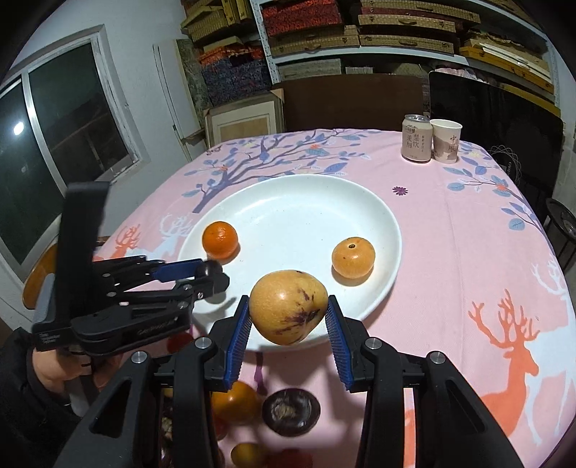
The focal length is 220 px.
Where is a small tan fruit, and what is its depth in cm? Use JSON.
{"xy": [288, 301], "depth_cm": 9.7}
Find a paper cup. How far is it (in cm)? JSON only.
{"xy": [446, 130], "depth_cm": 30.4}
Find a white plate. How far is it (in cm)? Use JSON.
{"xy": [288, 221], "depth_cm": 30.0}
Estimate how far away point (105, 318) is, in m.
0.09
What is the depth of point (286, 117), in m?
1.24
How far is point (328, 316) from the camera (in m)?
0.11
